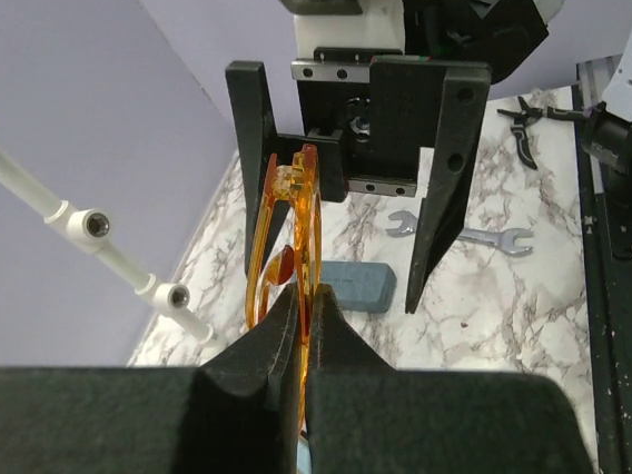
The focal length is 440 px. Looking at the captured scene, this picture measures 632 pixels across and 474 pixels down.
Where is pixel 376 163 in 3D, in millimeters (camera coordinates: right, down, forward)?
(40, -48, 285)

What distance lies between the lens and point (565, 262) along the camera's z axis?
542 mm

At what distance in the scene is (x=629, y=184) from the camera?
50.6cm

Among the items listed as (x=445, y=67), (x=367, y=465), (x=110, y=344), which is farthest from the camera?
(x=110, y=344)

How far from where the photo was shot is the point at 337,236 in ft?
2.455

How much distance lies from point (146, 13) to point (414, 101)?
2.763 ft

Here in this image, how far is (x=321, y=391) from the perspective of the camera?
0.033m

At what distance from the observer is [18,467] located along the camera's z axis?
0.096ft

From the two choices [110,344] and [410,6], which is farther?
[110,344]

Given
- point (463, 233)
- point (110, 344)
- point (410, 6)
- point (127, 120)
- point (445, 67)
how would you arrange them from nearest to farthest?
point (445, 67) → point (410, 6) → point (463, 233) → point (110, 344) → point (127, 120)

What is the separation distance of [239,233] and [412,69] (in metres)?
0.693

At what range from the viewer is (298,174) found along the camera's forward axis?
0.427 ft

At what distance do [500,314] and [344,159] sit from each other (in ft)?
1.208

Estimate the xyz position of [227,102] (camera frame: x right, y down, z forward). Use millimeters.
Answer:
(-204, -310, 1016)

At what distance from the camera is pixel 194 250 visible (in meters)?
0.908

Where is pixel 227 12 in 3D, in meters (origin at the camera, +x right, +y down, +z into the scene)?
(-0.169, -0.429, 0.836)

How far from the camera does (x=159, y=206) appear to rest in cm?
88.3

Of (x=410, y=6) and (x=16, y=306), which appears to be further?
(x=16, y=306)

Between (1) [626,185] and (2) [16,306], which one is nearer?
(1) [626,185]

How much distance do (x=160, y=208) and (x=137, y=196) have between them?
5.8 centimetres

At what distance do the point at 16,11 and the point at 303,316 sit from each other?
0.802 m

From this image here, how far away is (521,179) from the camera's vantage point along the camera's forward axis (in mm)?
650

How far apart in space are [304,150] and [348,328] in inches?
2.37
